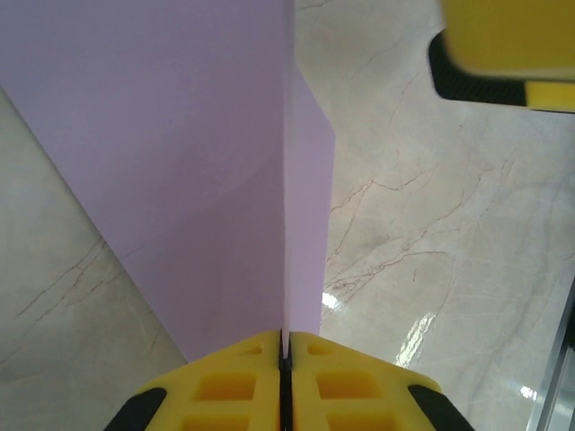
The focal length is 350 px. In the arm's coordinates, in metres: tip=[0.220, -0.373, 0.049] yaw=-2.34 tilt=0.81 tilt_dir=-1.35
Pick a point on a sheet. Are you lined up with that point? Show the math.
Sheet: pixel (207, 180)
Spot straight below the gripper: (244, 338)
Gap right in the picture ≈ -0.014 m
Gap up in the picture ≈ 0.052 m
Picture right, in the arm's axes = (cos(yaw), sin(yaw)) = (cos(-2.34), sin(-2.34)) = (-0.696, -0.718)
Picture up, in the arm's axes = (-sin(yaw), cos(yaw)) = (0.718, -0.696)
Move = gap right * picture right + gap up * picture up = -0.014 * (-0.696, -0.718) + 0.052 * (0.718, -0.696) = (0.047, -0.026) m
Target = tip + move = (0.220, -0.373) + (0.047, -0.026) = (0.267, -0.399) m
Distance to move = sqrt(0.047^2 + (-0.026)^2) = 0.054 m
Lined up (within 0.02 m)? 0.054 >= 0.02, so no
